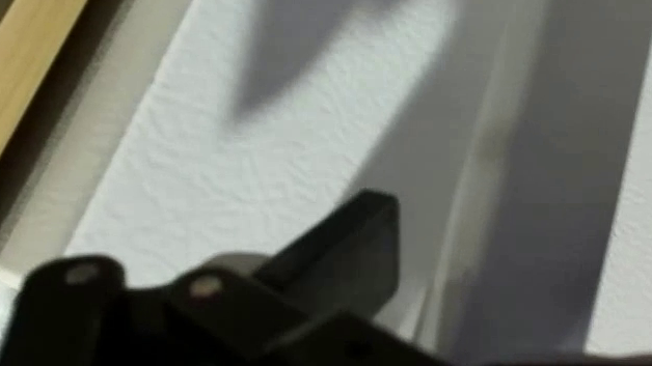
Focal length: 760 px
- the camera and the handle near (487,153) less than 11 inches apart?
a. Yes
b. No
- a. Yes
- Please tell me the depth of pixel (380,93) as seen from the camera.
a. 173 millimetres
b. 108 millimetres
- a. 173 millimetres
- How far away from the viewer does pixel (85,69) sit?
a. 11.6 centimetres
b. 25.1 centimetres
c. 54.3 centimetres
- b. 25.1 centimetres
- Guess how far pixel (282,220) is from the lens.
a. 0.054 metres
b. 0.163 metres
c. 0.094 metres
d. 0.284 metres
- b. 0.163 metres
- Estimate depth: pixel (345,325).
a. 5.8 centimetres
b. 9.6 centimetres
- b. 9.6 centimetres
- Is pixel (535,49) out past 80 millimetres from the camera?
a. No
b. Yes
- b. Yes
